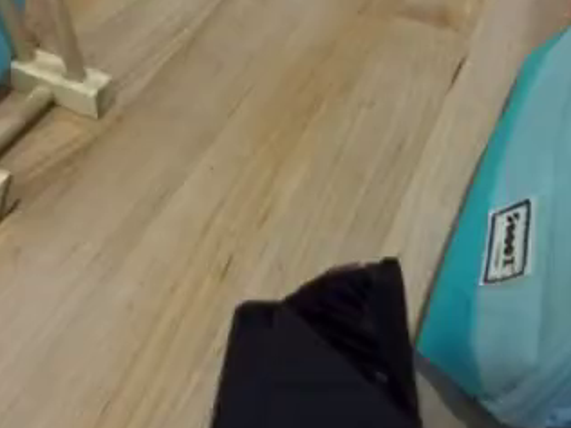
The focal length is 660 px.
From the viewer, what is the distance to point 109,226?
277 millimetres

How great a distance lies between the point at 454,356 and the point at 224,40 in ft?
0.703

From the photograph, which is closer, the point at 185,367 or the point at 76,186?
the point at 185,367

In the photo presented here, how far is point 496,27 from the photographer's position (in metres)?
0.379

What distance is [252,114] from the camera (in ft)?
1.055

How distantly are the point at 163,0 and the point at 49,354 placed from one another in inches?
8.36

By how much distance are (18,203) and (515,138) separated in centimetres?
20.4

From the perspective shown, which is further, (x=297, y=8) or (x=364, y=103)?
(x=297, y=8)

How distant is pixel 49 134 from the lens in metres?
0.307

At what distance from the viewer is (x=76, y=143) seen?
0.304 metres

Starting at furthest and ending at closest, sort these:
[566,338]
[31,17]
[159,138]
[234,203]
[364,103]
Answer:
[31,17]
[364,103]
[159,138]
[234,203]
[566,338]

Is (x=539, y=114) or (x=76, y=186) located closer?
(x=539, y=114)

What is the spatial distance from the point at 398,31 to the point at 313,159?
4.47 inches

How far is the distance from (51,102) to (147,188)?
0.065 metres

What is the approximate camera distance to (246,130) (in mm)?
315

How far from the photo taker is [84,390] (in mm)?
234

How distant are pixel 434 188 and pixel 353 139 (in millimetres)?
46

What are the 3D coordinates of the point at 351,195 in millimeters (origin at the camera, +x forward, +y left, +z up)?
(293, -30, 8)

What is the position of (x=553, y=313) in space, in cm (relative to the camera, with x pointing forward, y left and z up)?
(18.7, -8.0, -3.0)

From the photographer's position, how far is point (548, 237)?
0.206 metres

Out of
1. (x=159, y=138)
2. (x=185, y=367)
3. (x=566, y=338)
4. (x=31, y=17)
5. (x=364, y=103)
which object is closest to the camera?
(x=566, y=338)

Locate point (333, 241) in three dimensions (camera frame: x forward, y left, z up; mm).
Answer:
(277, -21, -11)

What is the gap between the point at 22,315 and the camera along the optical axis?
0.250 metres
